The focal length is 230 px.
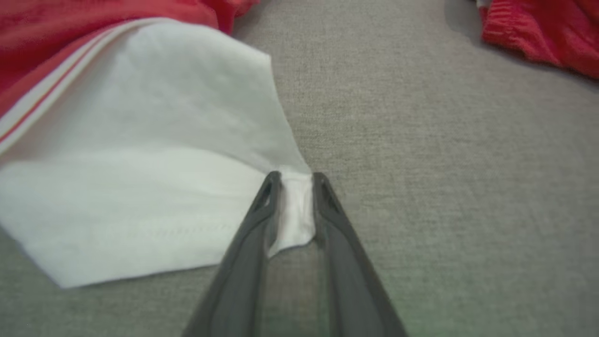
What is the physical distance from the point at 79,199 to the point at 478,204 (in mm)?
153

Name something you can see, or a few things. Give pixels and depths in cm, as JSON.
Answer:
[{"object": "white sleeve", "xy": [155, 155], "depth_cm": 8.9}]

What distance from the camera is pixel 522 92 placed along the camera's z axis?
0.127 meters

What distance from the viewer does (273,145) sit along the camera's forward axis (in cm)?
8.9

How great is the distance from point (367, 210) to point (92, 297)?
0.329 feet

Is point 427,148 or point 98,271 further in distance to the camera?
point 427,148

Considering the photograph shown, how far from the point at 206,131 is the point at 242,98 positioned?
0.066ft

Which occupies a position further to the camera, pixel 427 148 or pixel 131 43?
pixel 427 148

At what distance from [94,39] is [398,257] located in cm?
13.5

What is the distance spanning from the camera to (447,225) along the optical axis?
0.287 feet

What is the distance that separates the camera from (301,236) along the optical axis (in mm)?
82

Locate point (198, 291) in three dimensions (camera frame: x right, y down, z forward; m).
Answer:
(-0.033, 0.041, 0.074)

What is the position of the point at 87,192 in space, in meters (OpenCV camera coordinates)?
(-0.077, 0.009, 0.082)

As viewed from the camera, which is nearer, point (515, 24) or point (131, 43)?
point (131, 43)

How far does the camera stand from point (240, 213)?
0.270 feet

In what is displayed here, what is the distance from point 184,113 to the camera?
87mm

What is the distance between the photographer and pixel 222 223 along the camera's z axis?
80mm

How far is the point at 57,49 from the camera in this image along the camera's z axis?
0.083 m
